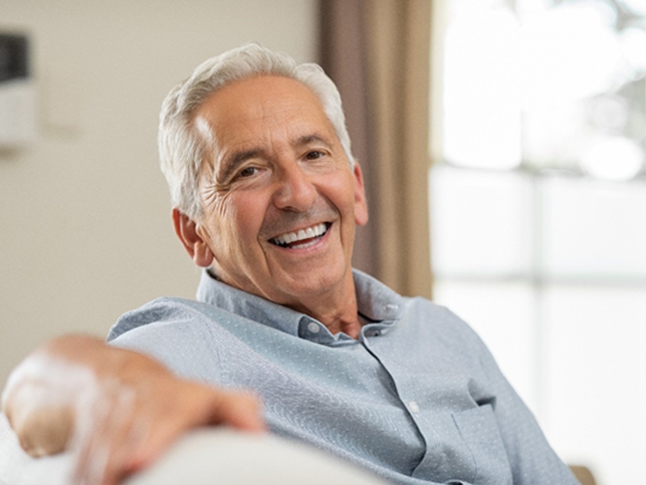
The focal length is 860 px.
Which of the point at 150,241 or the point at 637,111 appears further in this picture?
the point at 637,111

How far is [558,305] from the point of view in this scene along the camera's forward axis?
13.2 feet

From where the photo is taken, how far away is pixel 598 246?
13.5 ft

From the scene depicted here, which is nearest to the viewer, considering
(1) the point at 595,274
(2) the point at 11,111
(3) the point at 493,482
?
(3) the point at 493,482

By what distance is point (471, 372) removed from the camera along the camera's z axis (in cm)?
174

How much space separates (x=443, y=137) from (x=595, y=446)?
1.65 m

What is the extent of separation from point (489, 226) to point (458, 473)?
245 cm

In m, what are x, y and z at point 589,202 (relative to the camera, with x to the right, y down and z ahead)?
(1.27, -0.19, 4.08)

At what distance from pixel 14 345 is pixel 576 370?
2546 millimetres

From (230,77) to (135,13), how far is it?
155 centimetres

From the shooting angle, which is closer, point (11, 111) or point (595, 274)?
point (11, 111)

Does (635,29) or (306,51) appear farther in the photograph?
(635,29)

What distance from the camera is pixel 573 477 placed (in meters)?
1.76

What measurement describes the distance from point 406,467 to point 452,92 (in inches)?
103

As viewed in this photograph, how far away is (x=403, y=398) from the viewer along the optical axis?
1.52 m

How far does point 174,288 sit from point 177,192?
1388mm

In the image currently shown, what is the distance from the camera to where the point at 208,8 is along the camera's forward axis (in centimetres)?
317

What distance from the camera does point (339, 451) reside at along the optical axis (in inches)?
53.3

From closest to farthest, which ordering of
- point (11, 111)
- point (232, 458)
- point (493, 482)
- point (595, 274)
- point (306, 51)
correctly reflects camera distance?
point (232, 458), point (493, 482), point (11, 111), point (306, 51), point (595, 274)

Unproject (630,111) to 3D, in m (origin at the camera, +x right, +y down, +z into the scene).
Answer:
(1.52, -0.65, 4.25)

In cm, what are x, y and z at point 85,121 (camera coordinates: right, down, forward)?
(-81, -41, 291)

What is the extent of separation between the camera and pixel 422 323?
1.78 meters

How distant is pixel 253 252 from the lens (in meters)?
1.58
